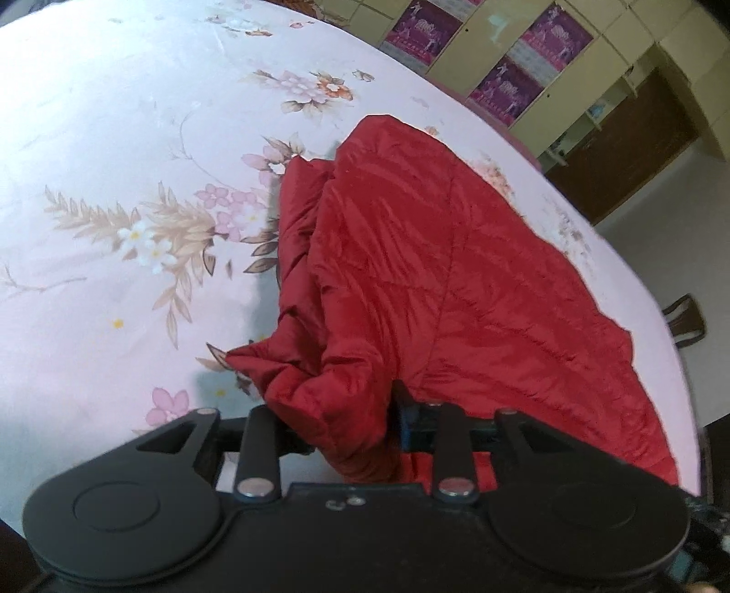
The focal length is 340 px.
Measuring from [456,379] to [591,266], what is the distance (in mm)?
548

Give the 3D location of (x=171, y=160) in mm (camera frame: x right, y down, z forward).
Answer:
(-128, -100, 189)

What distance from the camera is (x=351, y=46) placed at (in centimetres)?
51.5

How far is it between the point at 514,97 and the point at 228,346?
2.677 metres

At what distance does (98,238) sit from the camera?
0.139 metres

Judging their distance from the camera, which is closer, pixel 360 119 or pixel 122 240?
pixel 122 240

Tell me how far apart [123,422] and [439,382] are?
0.536 ft

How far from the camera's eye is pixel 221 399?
139 mm

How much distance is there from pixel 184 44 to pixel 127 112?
0.192 meters

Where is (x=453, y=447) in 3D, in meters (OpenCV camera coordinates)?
(0.023, 0.035, 0.076)

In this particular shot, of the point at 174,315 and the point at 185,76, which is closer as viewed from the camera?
the point at 174,315

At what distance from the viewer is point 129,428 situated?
0.110 m

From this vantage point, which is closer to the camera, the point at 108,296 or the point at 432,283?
the point at 108,296

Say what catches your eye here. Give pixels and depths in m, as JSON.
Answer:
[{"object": "red quilted jacket", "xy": [411, 256], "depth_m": 0.206}, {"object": "pale pink floral sheet", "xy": [114, 183], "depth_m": 0.158}]

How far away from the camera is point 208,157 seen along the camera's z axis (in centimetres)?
20.8

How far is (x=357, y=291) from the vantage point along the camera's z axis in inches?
6.25

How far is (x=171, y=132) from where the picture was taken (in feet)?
0.661

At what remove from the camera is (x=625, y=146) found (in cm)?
215.8
